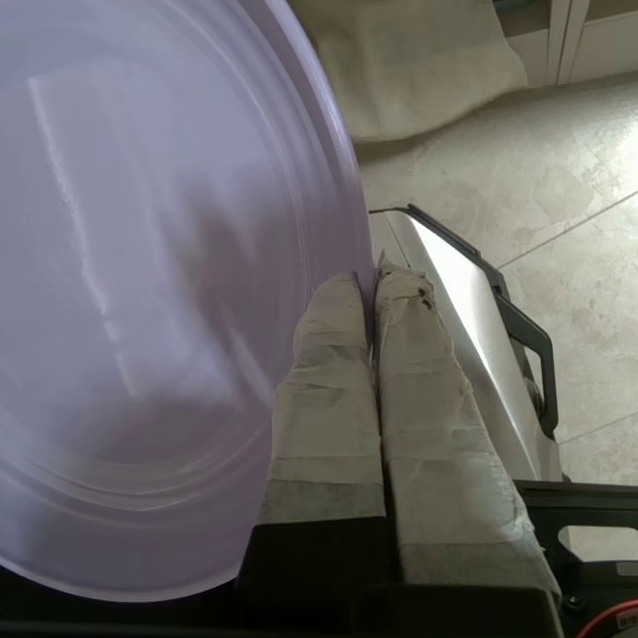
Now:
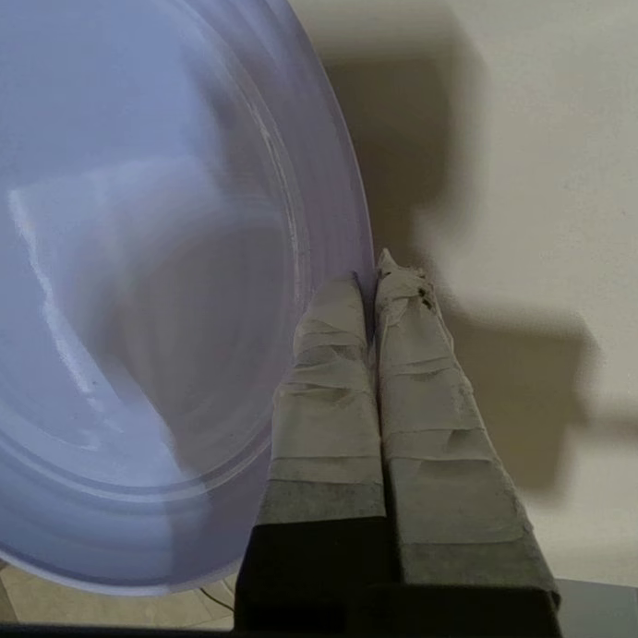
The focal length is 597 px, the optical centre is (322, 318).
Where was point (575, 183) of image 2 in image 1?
out of view
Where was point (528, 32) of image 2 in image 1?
out of view
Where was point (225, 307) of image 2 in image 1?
out of view
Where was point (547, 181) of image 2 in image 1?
out of view
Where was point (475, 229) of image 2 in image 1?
out of view
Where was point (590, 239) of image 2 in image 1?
out of view
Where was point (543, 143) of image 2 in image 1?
out of view
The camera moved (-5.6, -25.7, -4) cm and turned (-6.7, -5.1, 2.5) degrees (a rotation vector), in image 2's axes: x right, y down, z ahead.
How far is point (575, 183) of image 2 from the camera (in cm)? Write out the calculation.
Match in image 1: out of view, so can't triangulate
Depth ~ 13.3 cm
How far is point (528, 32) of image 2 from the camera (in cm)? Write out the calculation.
Match in image 1: out of view, so can't triangulate
Depth ~ 12.7 cm
